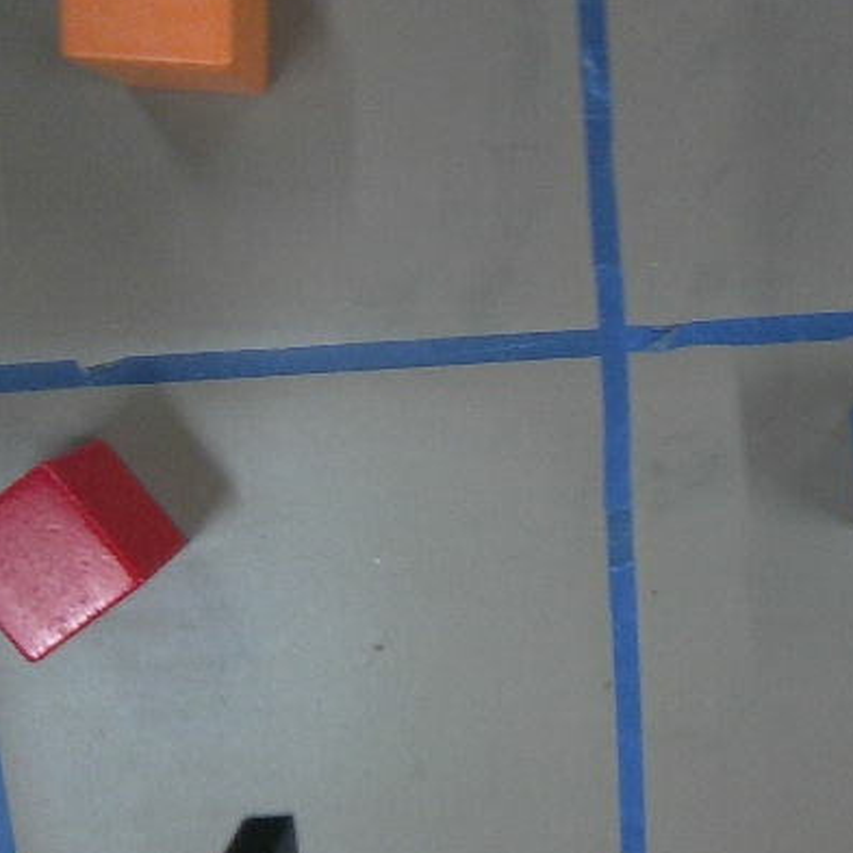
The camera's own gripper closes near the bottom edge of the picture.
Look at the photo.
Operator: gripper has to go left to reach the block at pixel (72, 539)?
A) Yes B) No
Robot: A) Yes
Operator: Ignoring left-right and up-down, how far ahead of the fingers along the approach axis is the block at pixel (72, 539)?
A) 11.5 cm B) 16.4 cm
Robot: B) 16.4 cm
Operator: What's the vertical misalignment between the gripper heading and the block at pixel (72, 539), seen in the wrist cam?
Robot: 1.7 cm up.
